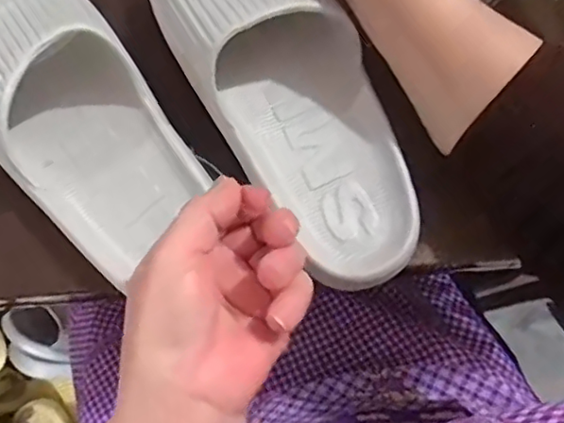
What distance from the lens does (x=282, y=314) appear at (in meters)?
0.263

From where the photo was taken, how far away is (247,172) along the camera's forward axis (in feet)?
1.207

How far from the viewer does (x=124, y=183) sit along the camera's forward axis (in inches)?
14.37

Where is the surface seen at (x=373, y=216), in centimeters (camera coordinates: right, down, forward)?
(5.5, 0.3, 36.0)

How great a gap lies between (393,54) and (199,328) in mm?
194

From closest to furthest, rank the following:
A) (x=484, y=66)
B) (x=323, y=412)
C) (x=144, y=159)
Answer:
(x=484, y=66), (x=144, y=159), (x=323, y=412)

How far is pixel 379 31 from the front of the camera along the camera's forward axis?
13.52 inches

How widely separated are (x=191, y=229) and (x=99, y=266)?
0.104 metres

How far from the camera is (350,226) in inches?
14.14

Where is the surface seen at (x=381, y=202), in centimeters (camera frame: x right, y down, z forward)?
(5.9, -0.5, 36.1)

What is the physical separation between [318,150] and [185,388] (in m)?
0.176

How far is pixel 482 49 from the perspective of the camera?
1.070 feet

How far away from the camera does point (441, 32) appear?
1.078 ft

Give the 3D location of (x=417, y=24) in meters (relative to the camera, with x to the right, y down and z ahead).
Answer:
(0.074, -0.103, 0.329)

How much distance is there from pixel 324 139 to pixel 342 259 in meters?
0.077

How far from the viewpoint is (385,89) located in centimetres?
36.8

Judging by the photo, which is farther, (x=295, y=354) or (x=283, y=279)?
(x=295, y=354)

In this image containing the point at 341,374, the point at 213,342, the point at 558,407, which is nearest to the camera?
the point at 558,407

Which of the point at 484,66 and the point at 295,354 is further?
the point at 295,354

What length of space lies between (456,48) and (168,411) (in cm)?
23.7

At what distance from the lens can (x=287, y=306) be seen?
0.266 metres

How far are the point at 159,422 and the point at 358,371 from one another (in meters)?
0.316

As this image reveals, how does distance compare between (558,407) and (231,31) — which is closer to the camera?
(558,407)
